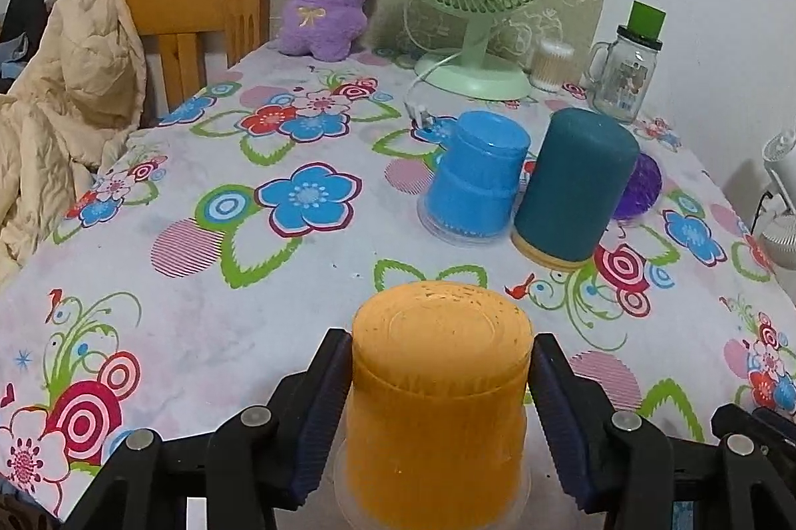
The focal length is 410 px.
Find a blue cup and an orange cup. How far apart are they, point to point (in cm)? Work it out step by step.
Blue cup: pixel (476, 181), depth ≈ 27.9 cm
Orange cup: pixel (436, 407), depth ≈ 9.7 cm
Offset in the image plane ≈ 8.4 cm
Depth offset = 27.9 - 9.7 = 18.2 cm
Total distance = √(offset in the image plane² + depth offset²) = √(8.4² + 18.2²) = 20.0 cm
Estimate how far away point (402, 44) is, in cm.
66.0
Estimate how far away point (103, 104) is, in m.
0.525
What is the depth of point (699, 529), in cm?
5.2
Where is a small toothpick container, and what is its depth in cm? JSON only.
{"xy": [552, 64], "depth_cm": 59.1}
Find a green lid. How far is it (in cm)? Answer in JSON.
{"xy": [646, 20], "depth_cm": 47.9}
